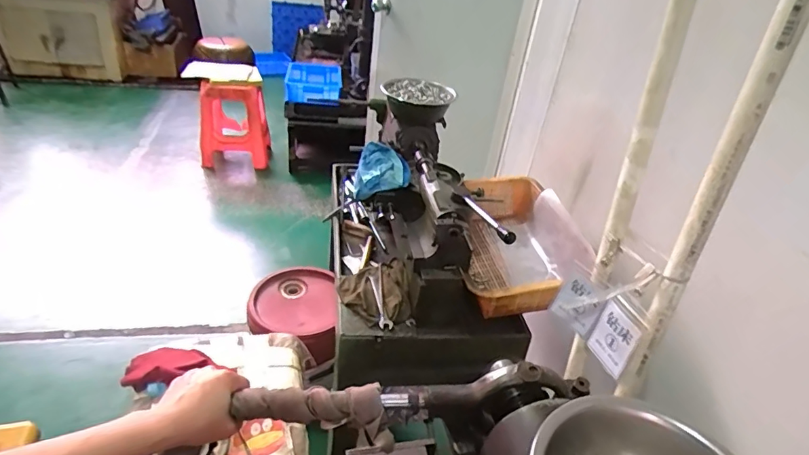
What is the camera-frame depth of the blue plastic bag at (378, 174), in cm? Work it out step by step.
Edge pixels: (369, 142), (368, 197)
Physical size across the view ≈ 11.7 cm
Size in the image = √((369 − 368)² + (197 − 142)²) = 55 px
Focal length ≈ 480 px
Depth = focal length × physical size / size in the image = 480 × 11.7 / 55 = 102.1 cm
